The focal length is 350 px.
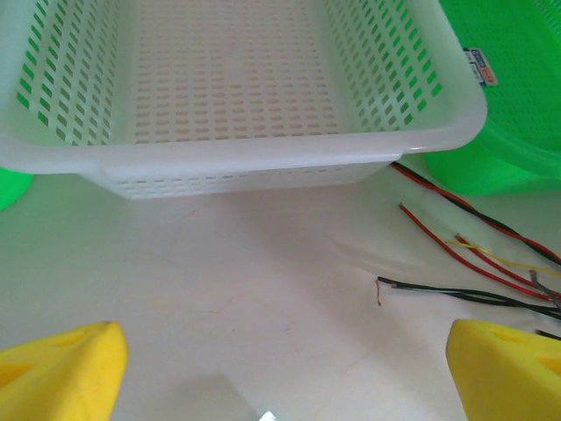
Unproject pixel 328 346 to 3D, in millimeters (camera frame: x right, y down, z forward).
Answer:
(32, 90, 226)

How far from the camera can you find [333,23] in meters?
0.34

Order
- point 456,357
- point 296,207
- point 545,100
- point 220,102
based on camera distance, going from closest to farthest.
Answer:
point 456,357, point 296,207, point 220,102, point 545,100

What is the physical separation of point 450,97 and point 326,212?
116 mm

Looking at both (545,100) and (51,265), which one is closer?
(51,265)

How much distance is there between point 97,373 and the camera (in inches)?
3.26

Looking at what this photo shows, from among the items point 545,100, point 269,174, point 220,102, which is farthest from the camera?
point 545,100

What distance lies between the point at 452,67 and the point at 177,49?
240 millimetres

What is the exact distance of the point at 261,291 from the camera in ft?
0.78

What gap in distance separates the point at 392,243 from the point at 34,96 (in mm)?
248

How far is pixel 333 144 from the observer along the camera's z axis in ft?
0.55

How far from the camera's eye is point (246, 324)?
0.744ft

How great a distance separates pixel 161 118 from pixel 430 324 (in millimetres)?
260

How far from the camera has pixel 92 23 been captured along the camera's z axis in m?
0.26

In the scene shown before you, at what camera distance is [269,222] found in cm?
26.1

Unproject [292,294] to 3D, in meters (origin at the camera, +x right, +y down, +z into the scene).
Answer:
(0.008, 0.058, 0.239)

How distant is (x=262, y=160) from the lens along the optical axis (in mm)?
160

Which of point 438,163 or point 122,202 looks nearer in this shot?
point 122,202

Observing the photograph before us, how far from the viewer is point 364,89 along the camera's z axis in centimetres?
28.7

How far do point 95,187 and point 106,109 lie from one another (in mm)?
60

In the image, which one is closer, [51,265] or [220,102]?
[51,265]

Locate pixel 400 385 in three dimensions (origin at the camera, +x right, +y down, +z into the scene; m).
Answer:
(0.077, 0.113, 0.220)
